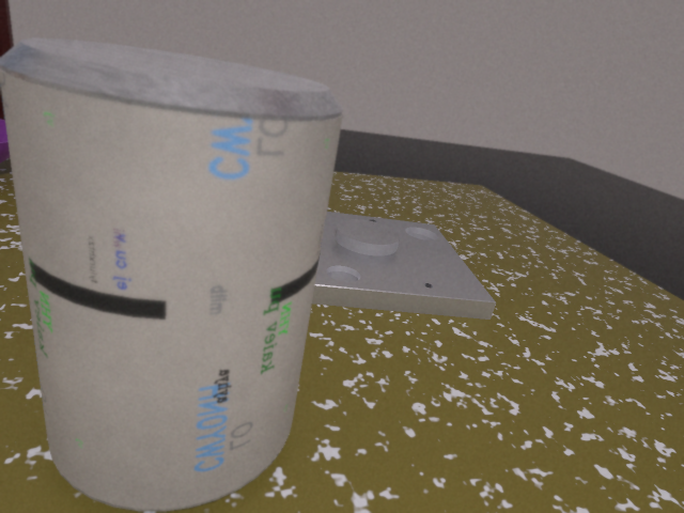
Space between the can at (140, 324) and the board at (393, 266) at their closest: 56 mm
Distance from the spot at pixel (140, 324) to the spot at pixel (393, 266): 184 mm
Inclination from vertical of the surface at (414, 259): 90 degrees
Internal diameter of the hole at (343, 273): 19 mm
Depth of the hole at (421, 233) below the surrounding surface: 5 mm
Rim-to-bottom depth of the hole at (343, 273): 4 mm
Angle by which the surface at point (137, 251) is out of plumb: 0 degrees
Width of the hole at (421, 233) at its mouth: 23 mm
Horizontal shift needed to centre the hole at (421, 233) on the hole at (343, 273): 100 mm
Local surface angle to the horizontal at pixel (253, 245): 90 degrees
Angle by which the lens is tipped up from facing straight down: 66 degrees
